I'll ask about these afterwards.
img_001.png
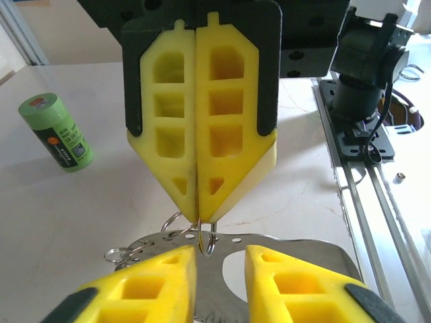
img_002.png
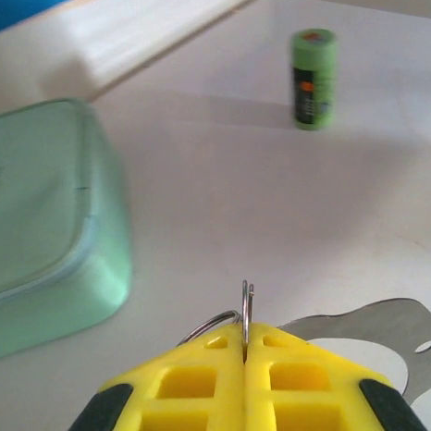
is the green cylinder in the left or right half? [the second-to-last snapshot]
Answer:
Left
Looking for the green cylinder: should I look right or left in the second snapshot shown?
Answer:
Right
